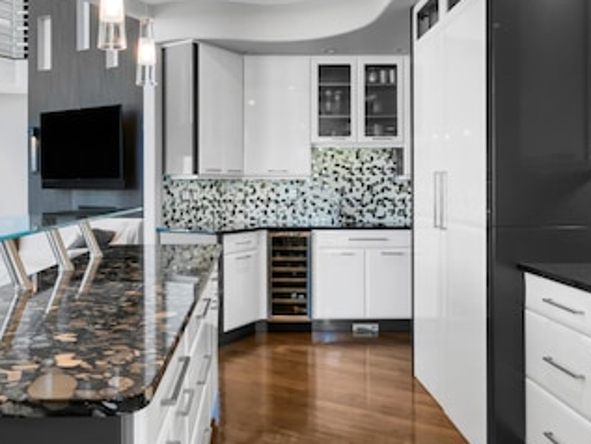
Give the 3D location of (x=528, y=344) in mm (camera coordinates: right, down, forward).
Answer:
(1001, 526, 2781)

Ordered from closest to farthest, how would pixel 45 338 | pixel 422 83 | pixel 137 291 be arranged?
pixel 45 338
pixel 137 291
pixel 422 83

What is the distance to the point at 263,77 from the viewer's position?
5.58 metres

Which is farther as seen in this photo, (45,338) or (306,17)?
(306,17)

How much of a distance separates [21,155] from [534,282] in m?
8.28

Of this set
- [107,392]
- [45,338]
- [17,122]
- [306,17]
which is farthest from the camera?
[17,122]

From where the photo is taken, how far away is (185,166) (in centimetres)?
515

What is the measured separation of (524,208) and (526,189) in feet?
0.27

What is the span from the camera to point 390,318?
542 centimetres

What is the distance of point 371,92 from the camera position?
5.63 metres

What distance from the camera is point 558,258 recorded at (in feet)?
9.36

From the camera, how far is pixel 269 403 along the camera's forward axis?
3.63 m

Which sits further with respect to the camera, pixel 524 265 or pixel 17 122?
pixel 17 122

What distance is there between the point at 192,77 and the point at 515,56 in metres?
2.98

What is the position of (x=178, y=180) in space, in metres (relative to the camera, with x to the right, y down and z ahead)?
(-1.05, -0.37, 5.49)

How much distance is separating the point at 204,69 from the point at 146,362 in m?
4.21

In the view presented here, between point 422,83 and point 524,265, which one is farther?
point 422,83

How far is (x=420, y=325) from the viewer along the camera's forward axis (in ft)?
13.0

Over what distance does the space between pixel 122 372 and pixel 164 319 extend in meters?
0.47

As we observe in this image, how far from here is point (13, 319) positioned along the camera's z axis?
1646mm

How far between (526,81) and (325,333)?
3144 millimetres

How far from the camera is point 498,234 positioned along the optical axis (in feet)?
9.27

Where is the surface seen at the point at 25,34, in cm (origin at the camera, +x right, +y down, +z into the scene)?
(-383, -265, 857)
